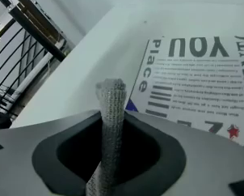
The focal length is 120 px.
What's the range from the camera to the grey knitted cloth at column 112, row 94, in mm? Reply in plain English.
About 91 mm.
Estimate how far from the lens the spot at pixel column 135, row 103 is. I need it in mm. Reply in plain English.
The spot at pixel column 135, row 103 sits about 122 mm away.
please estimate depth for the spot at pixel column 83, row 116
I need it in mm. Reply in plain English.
I'd estimate 97 mm.
